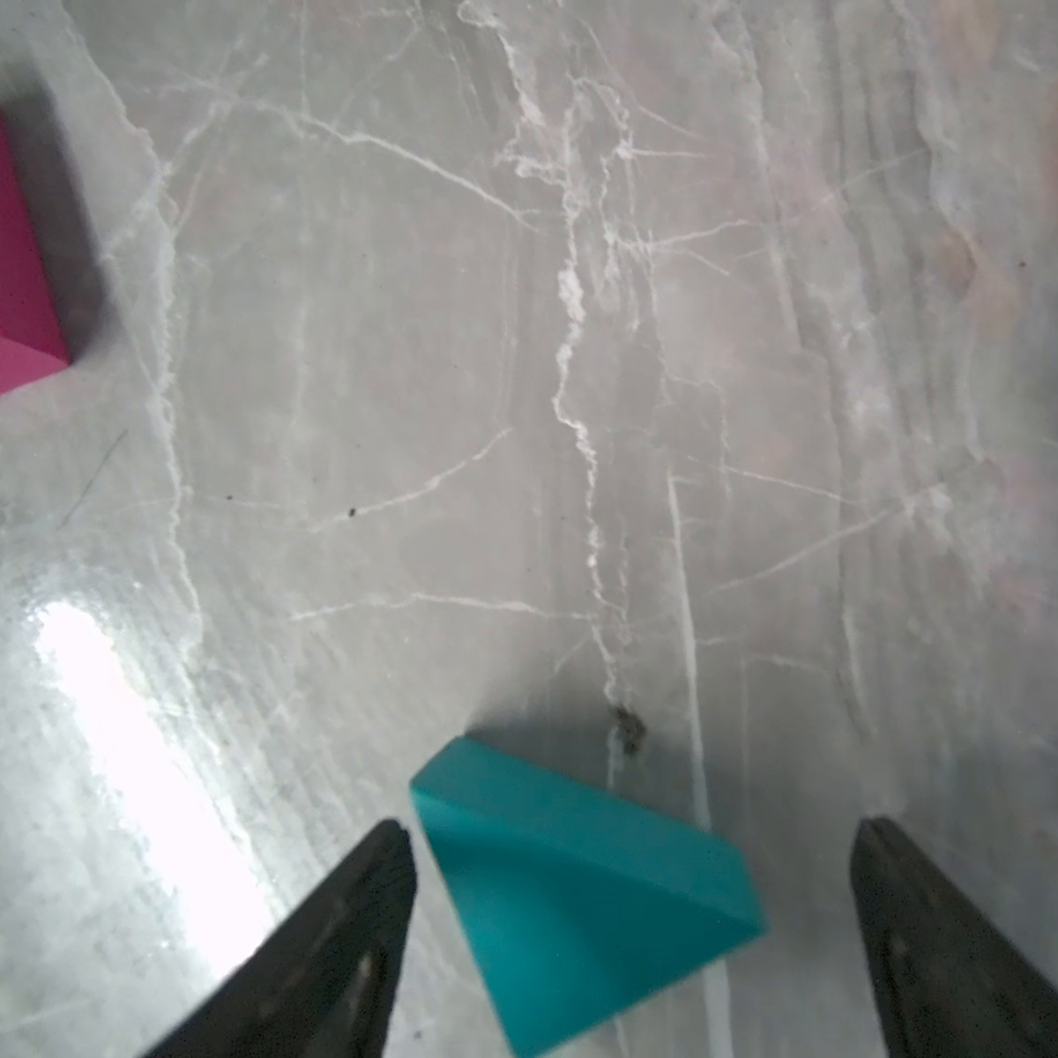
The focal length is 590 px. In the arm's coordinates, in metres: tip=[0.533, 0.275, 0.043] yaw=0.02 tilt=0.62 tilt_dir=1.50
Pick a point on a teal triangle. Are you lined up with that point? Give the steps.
Teal triangle: at (570, 879)
Spot straight below the gripper: (632, 864)
Gap right in the image: about -0.010 m
Gap up in the image: about -0.001 m
Image right, in the arm's axes = (cos(yaw), sin(yaw)) = (cos(0.02), sin(0.02)) = (1.000, 0.020)
Image up, in the arm's axes = (-sin(yaw), cos(yaw)) = (-0.020, 1.000)
Move = gap right * image right + gap up * image up = -0.010 * (1.000, 0.020) + (-0.001) * (-0.020, 1.000) = (-0.010, -0.001) m
New position = tip + move = (0.533, 0.275) + (-0.010, -0.001) = (0.523, 0.274) m
Length of the move = sqrt((-0.010)^2 + (-0.001)^2) = 0.010 m
Lined up (within 0.02 m)? 0.010 < 0.02, so yes
